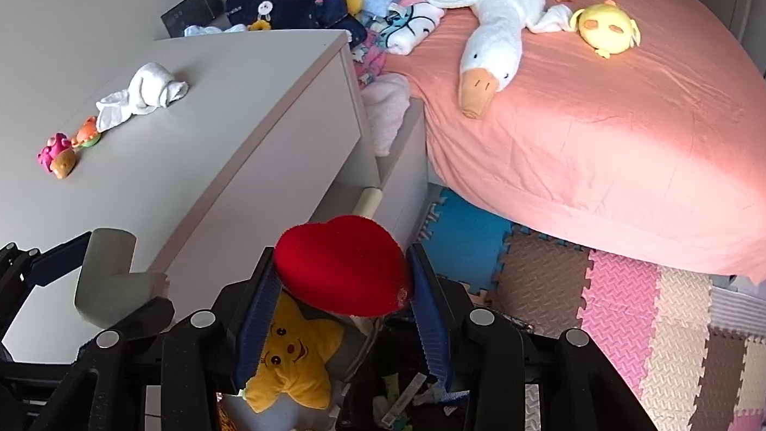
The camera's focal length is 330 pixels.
From this photo, how wide is the red heart-shaped sponge? No need to be exact. Write numbers in words. Four centimetres.
I want to know how far the yellow star plush is from the camera. No need to be exact. Write numbers in words. Seventy-eight centimetres.
Quick one: depth of the drawer at [275, 192]? No need to be exact. Write numbers in words. Thirty-six centimetres.
